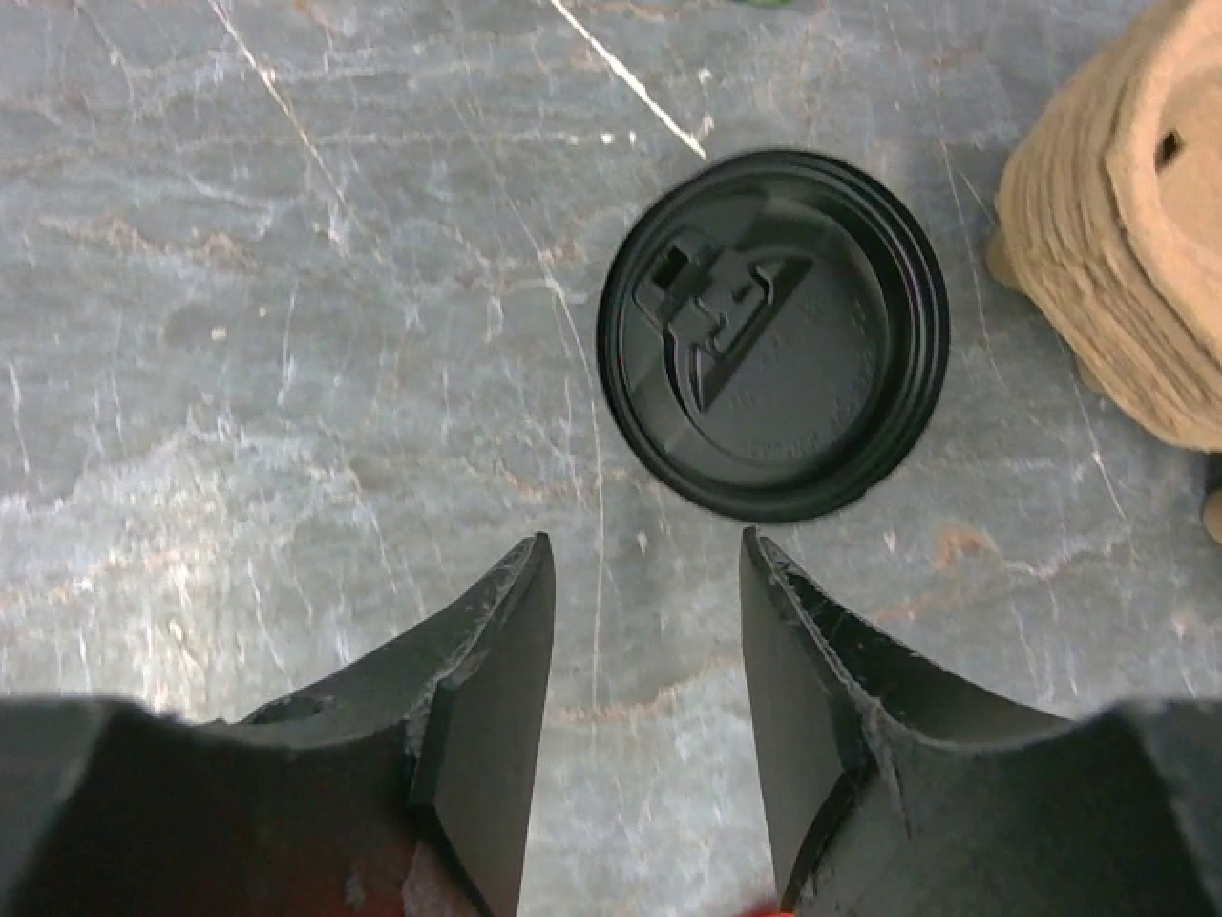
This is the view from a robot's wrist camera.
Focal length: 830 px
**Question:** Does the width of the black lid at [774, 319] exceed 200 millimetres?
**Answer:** nope

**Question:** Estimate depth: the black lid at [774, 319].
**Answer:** 21.7 centimetres

